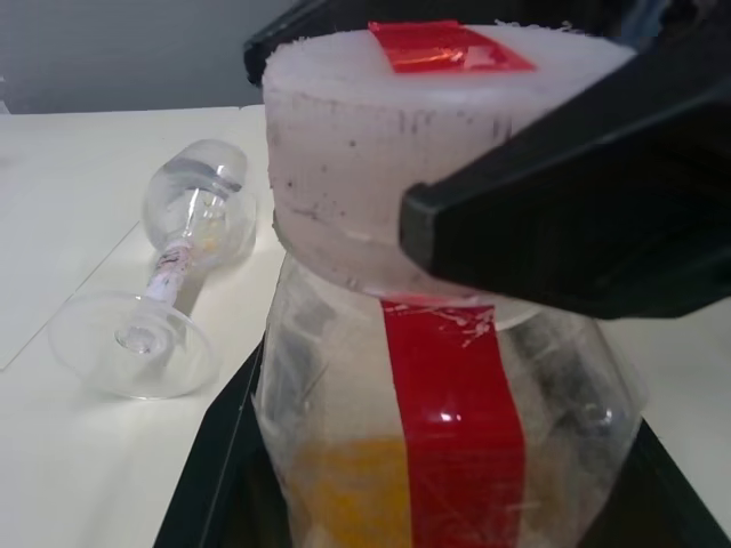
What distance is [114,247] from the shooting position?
0.345 m

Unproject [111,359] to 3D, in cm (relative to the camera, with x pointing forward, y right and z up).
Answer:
(22.2, -12.6, -4.2)

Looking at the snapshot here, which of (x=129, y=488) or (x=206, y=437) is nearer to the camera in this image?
(x=206, y=437)

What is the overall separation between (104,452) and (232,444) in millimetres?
190

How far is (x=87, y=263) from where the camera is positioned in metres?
0.332

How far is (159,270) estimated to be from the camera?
24.7 cm

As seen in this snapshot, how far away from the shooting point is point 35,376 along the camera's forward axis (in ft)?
0.808

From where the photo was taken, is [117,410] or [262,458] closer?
[262,458]

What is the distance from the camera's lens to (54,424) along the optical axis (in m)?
0.221

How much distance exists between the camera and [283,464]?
0.060m

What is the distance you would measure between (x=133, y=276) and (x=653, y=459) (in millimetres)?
325

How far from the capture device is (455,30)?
6.5cm

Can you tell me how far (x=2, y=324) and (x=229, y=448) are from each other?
0.309 meters

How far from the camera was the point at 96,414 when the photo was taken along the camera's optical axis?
0.734 feet

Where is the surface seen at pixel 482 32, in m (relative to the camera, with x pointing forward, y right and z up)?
(0.065, 0.017, 0.036)

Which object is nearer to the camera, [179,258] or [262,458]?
[262,458]

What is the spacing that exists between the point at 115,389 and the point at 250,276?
10.9 centimetres
